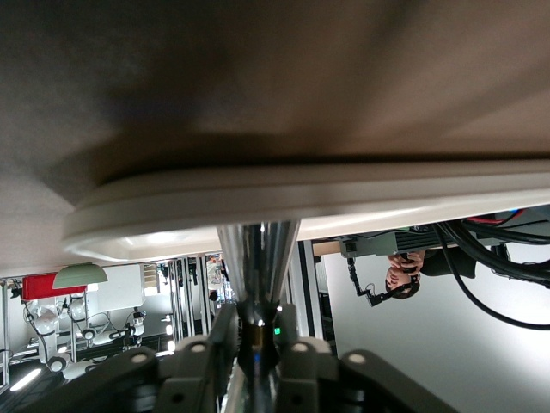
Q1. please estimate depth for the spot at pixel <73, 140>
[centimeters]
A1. The depth is 5.8 centimeters.

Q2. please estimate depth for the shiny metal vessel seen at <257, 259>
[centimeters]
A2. The depth is 12.7 centimeters.

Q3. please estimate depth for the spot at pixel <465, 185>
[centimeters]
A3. The depth is 8.9 centimeters.

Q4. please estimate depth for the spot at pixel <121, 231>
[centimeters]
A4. The depth is 6.5 centimeters.

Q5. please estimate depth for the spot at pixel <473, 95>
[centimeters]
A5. The depth is 6.1 centimeters.

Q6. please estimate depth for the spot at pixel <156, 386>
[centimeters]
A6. The depth is 10.7 centimeters.

